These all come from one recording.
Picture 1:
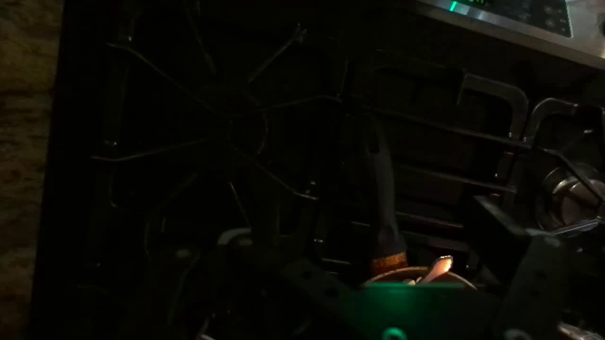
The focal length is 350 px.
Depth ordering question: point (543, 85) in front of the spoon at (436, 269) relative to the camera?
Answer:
no
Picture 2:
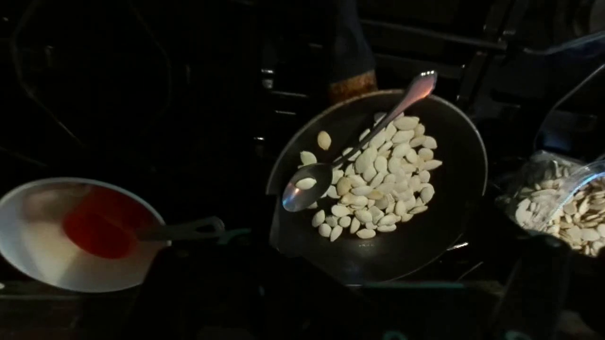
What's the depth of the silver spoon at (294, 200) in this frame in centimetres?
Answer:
32.2
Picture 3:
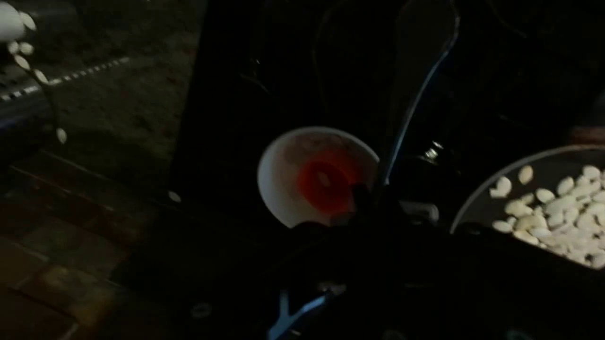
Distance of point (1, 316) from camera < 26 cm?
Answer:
no
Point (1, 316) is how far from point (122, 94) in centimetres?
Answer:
26.2
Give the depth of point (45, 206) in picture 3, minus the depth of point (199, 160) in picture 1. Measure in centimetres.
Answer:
7.4
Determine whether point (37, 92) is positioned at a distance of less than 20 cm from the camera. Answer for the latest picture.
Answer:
no
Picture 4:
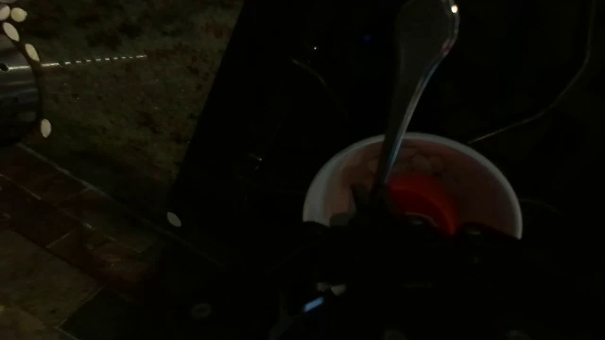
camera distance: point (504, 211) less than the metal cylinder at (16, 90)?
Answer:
yes
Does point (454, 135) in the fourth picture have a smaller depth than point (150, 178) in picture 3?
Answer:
yes
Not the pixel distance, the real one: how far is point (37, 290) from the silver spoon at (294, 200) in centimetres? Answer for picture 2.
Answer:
32.9
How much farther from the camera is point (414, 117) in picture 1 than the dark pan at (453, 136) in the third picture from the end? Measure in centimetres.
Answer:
8.3
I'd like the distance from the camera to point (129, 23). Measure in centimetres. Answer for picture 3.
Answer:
39.0
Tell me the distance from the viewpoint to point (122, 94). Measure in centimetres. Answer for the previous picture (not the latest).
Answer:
43.3
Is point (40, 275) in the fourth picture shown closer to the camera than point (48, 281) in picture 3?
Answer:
yes
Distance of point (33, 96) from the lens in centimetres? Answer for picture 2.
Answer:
26.3
